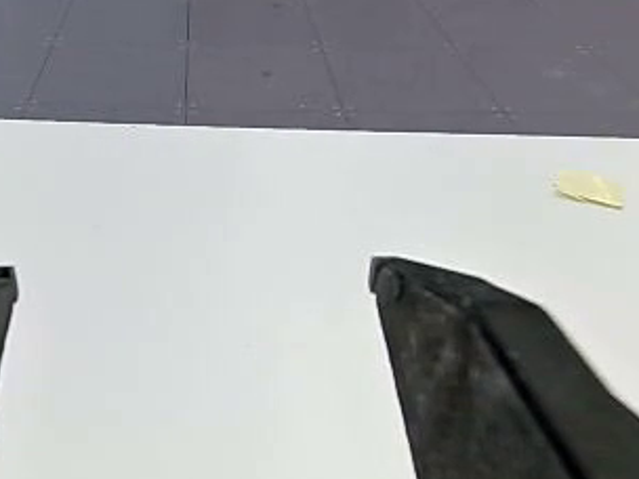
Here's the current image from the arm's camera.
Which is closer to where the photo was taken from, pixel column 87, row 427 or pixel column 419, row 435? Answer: Pixel column 419, row 435 is closer.
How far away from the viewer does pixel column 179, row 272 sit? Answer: Around 31.5 centimetres.
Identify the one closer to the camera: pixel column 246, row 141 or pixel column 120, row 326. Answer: The nearer one is pixel column 120, row 326.
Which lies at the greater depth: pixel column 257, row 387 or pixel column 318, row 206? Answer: Pixel column 318, row 206, it's more distant.
